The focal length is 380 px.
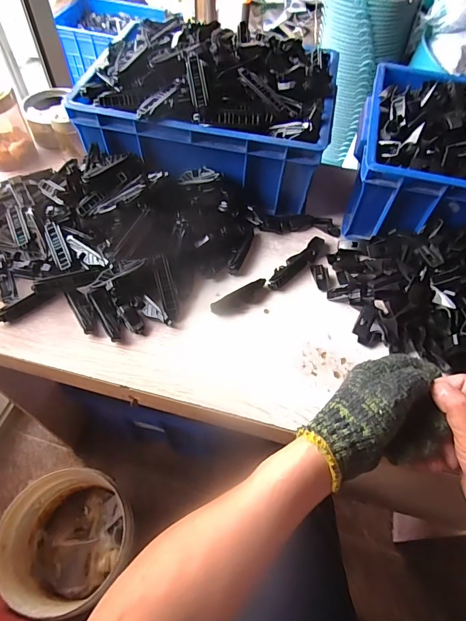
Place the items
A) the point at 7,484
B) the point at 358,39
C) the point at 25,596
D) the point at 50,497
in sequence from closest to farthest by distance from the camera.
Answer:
the point at 25,596
the point at 50,497
the point at 7,484
the point at 358,39

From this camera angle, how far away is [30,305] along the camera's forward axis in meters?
0.459

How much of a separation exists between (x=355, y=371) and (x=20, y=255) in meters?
0.429

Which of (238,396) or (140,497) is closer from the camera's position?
(238,396)

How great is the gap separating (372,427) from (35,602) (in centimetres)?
85.7

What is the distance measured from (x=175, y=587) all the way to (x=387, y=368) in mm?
253

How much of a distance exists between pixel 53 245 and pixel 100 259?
0.069 metres

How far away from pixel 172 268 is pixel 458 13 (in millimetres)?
1478

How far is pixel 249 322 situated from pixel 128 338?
0.480ft

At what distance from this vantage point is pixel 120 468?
1120 mm

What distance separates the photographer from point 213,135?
47.3 centimetres

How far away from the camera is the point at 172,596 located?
279 mm

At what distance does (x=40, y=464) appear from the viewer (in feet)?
3.548

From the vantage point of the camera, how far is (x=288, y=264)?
0.501 metres

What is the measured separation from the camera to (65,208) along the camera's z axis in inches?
20.04

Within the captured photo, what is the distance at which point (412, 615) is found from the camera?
906mm

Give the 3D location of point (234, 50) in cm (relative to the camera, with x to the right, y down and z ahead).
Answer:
(0.2, -34.8, 51.0)

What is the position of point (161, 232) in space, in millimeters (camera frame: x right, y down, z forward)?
(-89, -96, 469)

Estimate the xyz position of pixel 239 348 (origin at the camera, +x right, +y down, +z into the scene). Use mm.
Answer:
(8, 46, 458)

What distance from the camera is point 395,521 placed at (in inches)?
39.97

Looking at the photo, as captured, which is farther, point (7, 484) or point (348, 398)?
point (7, 484)

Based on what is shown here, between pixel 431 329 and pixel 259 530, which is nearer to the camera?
pixel 259 530

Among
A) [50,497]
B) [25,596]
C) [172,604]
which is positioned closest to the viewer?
[172,604]
